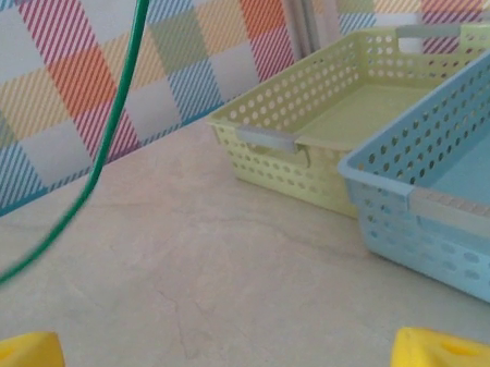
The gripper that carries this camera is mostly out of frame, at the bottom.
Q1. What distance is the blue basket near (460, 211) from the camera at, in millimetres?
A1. 232 millimeters

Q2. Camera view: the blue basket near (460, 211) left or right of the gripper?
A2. right

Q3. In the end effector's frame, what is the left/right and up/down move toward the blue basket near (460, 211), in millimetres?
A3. right by 129 millimeters, then down by 40 millimeters

